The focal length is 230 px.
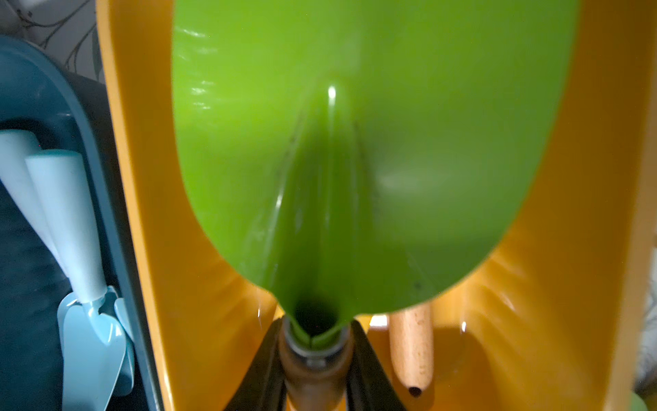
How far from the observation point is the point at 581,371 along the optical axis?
0.265 feet

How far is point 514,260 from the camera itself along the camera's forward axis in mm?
112

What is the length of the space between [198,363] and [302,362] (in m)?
0.07

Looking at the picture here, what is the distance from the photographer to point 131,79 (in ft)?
0.28

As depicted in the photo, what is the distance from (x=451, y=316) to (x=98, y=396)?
24.8 cm

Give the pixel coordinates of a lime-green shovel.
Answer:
(355, 161)

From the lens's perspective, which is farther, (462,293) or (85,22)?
(85,22)

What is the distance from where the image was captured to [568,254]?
0.272 ft

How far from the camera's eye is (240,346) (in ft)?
0.43

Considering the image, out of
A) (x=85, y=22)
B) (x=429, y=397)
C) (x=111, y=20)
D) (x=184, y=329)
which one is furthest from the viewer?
(x=85, y=22)

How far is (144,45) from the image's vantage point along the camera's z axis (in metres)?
0.09

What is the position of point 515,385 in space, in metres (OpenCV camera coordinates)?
(0.092, 0.080, 0.108)

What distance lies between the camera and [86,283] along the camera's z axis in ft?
0.53

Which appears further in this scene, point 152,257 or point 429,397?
point 429,397

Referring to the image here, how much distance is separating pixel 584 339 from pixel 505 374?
4.9 centimetres

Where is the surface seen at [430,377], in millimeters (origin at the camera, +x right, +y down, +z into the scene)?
(59, 86, 121)

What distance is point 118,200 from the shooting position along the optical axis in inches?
3.69

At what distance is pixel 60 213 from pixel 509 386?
0.894 ft
